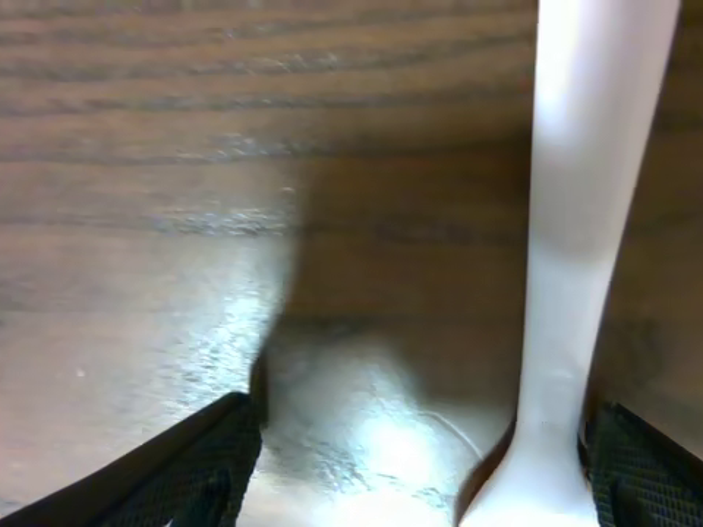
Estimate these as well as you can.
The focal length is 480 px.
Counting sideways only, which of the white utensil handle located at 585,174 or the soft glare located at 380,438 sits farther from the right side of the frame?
The soft glare
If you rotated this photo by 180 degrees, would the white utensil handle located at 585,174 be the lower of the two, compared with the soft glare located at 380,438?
Yes
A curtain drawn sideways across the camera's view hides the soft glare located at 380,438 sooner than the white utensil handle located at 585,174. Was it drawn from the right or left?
Left
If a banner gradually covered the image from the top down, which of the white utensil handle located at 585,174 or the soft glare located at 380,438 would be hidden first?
The white utensil handle
